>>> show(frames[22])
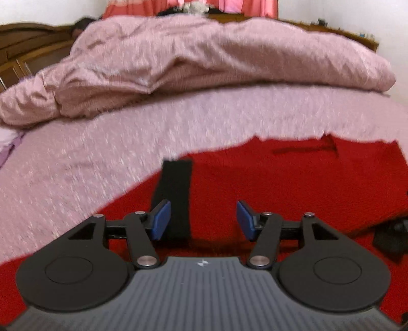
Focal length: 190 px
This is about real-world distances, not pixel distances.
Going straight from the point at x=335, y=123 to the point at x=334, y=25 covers 248 cm.
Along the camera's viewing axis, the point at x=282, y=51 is 45 cm out.
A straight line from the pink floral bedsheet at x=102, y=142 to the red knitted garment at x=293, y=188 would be 34 cm long.
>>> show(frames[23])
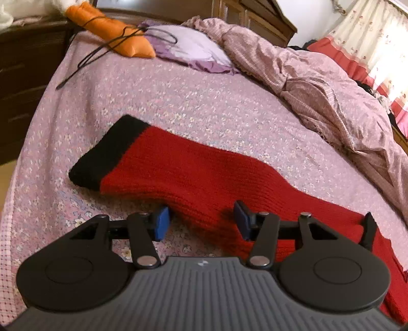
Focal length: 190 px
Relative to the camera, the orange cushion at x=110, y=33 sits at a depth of 37 cm.
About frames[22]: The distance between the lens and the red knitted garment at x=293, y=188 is 20 cm.
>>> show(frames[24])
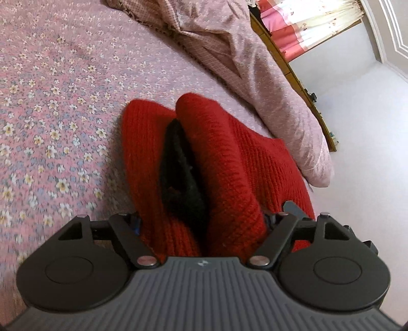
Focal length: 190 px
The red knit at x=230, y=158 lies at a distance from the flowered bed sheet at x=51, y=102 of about 17 cm.
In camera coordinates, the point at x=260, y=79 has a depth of 50 cm.
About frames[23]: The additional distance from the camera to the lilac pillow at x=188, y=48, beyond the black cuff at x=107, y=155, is 37 cm.
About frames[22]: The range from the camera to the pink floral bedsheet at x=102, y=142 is 34 cm.
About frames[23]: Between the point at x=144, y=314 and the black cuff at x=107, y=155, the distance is 17 cm.
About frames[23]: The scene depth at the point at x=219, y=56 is 64 cm.
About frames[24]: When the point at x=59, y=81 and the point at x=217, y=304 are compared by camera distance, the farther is the point at x=59, y=81.
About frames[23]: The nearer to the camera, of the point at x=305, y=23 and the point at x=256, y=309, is the point at x=256, y=309.
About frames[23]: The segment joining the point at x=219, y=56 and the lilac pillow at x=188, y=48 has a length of 14 cm.
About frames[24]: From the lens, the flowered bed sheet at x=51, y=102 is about 13 cm away.
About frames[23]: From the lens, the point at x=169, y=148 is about 20 cm away.
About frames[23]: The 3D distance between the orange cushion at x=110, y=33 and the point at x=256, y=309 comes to 56 cm.
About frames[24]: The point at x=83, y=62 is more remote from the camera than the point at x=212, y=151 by 5 cm.
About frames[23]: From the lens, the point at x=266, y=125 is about 40 cm away.
